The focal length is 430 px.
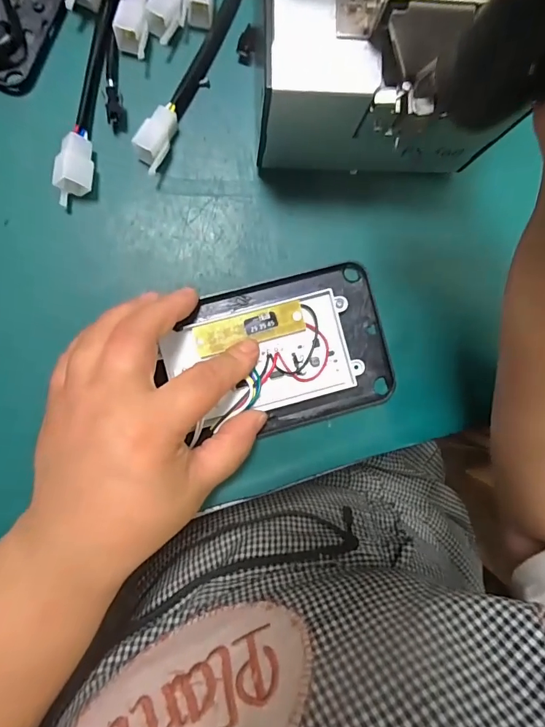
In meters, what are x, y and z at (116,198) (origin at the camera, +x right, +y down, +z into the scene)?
(-0.093, -0.098, 0.256)

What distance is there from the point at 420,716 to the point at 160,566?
207 mm

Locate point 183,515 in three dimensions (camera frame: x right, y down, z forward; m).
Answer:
(-0.046, 0.078, 0.221)

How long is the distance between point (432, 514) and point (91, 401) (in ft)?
1.165

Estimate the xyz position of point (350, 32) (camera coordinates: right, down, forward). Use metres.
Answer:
(0.033, -0.141, 0.183)

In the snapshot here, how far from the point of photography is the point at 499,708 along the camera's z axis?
0.552ft

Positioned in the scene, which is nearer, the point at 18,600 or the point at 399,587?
the point at 18,600

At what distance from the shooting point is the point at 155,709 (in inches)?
7.82

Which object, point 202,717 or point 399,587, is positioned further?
point 399,587

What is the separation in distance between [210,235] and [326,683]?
0.778 feet

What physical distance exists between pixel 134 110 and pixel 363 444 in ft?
0.803

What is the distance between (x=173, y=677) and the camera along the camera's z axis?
211 mm

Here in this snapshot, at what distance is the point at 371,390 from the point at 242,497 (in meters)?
0.103

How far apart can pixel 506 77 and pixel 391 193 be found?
0.429 feet

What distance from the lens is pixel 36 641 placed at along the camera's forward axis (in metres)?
0.197

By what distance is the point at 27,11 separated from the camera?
24.7 cm

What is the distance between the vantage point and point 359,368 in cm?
25.9

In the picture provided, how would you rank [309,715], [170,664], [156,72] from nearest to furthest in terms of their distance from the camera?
[309,715] → [170,664] → [156,72]

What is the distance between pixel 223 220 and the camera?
0.260 meters

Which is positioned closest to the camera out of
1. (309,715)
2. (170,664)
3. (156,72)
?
(309,715)

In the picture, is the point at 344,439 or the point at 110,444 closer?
the point at 110,444

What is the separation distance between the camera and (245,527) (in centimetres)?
31.5

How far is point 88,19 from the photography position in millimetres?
254
